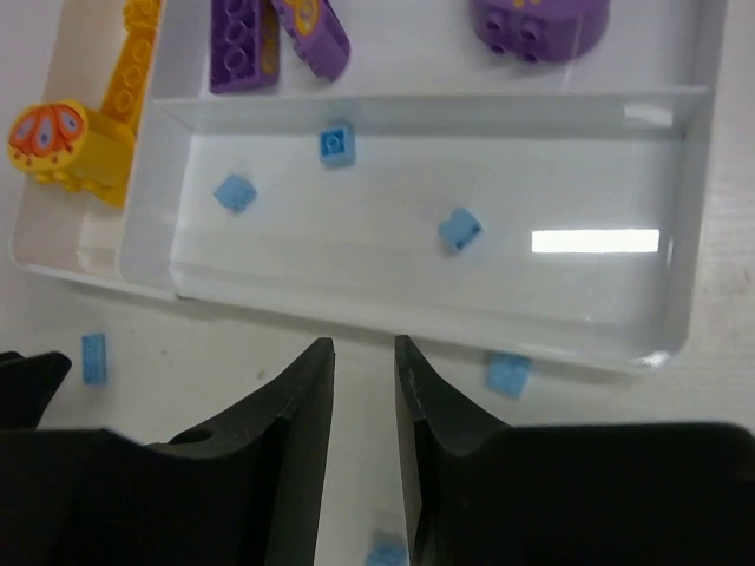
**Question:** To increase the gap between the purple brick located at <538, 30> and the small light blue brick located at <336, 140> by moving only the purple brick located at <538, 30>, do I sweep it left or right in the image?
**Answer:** right

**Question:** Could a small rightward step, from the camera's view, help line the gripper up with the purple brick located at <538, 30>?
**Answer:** yes

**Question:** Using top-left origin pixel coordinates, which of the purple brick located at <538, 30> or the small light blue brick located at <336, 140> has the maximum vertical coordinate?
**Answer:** the small light blue brick

